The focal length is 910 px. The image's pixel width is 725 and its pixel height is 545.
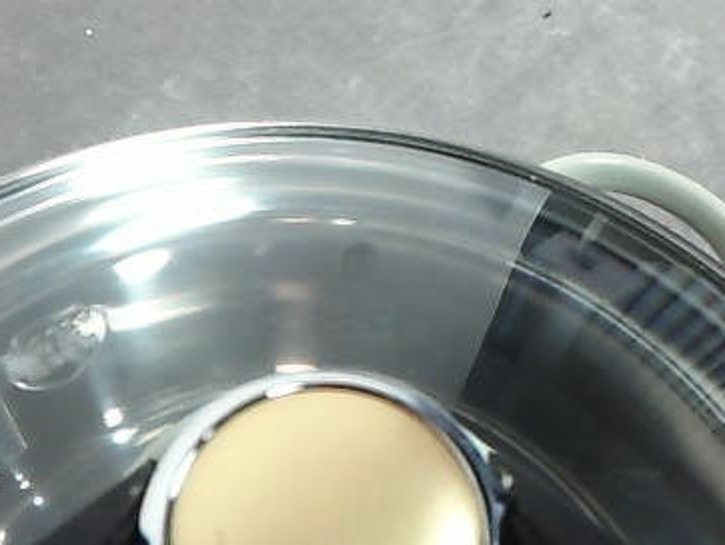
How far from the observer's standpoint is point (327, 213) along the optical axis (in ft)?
0.720

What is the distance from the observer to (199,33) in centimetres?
44.2

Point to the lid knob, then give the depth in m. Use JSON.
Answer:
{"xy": [329, 539], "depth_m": 0.105}

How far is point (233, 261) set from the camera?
0.214 meters

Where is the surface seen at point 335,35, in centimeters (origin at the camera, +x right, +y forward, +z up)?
(-1.3, 45.0, 11.6)

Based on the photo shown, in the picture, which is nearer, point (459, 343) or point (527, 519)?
point (527, 519)

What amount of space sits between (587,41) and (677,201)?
238 millimetres

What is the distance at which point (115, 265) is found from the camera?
207 mm

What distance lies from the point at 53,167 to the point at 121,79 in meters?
0.220

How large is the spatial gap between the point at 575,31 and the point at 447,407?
293 millimetres

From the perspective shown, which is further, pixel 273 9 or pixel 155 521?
pixel 273 9

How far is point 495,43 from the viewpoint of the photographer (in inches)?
17.91

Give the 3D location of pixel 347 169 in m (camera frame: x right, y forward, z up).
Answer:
(-0.004, 0.223, 0.025)

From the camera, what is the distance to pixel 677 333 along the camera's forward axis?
0.207 metres

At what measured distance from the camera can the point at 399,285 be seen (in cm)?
22.1

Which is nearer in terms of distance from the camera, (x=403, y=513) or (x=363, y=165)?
(x=403, y=513)

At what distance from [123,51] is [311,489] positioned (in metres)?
0.365

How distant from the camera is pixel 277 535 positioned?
10.5 centimetres
